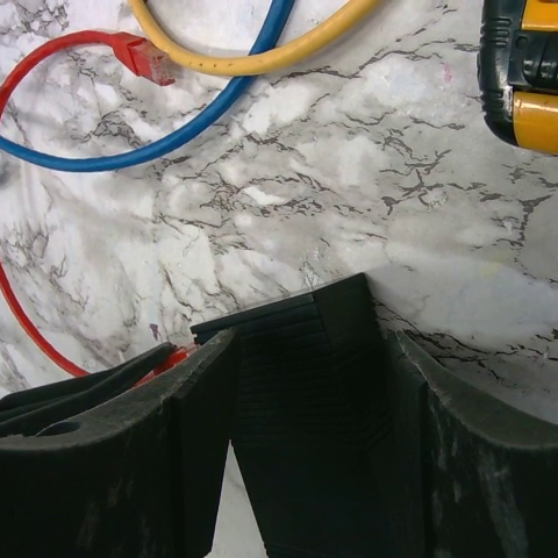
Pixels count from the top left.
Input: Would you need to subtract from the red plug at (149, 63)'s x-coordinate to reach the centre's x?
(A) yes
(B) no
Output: (B) no
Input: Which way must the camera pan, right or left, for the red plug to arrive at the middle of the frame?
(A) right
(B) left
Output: (B) left
